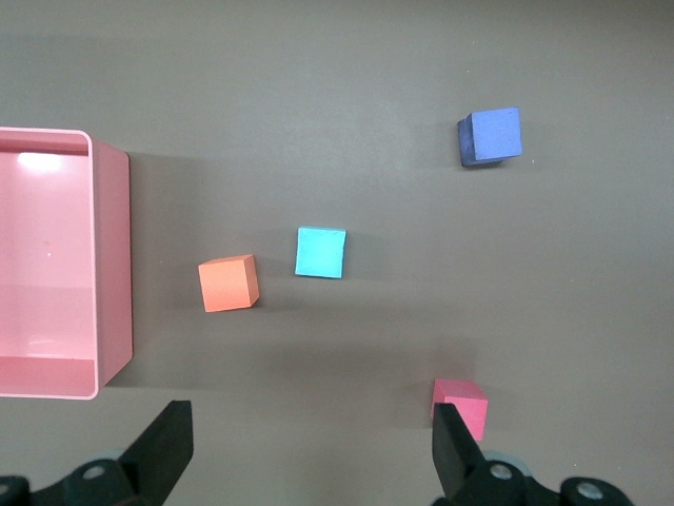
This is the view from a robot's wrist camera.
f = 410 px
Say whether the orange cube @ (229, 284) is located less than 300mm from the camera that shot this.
no
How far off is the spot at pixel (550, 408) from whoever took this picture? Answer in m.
0.605m
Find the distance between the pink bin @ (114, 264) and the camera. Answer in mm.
526mm
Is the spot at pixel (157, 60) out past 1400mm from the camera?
no
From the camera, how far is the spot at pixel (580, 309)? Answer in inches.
23.1in
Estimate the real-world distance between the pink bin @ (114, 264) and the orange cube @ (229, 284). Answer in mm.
154mm
